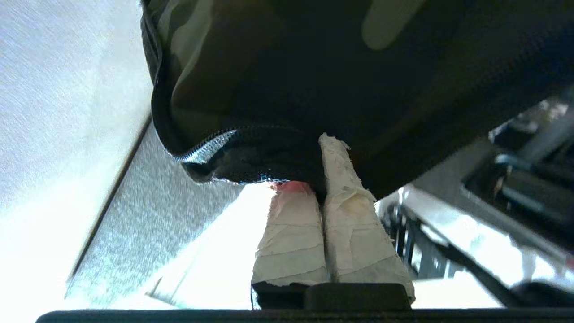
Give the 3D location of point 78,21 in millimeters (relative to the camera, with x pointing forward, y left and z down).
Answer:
(320, 235, -158)

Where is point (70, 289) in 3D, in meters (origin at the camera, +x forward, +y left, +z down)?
(0.816, 0.623, 0.367)

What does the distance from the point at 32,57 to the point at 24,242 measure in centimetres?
36.4

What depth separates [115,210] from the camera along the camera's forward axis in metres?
0.757

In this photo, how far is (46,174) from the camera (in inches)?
17.07

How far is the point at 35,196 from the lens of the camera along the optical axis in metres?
0.435

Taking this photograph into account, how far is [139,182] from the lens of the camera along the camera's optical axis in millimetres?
739

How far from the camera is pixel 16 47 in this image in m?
0.263

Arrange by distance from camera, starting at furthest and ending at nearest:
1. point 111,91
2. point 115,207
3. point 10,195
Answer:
point 115,207
point 111,91
point 10,195

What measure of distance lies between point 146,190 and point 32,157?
0.378 m

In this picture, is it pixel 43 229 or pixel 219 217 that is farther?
pixel 219 217

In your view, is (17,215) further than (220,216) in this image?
No

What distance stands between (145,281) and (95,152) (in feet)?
1.493

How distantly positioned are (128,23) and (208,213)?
0.504 m

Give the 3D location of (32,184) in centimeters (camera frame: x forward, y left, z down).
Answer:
(41.1, 37.0, 3.3)

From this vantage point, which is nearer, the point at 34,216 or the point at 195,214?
the point at 34,216

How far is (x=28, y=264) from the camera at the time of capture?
1.787 ft

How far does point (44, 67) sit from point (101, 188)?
0.468m

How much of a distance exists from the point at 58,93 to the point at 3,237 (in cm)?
24.1

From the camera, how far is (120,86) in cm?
51.6

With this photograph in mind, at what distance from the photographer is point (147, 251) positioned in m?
0.804

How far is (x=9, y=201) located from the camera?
38.2 cm

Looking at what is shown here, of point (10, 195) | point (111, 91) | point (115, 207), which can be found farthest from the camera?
point (115, 207)
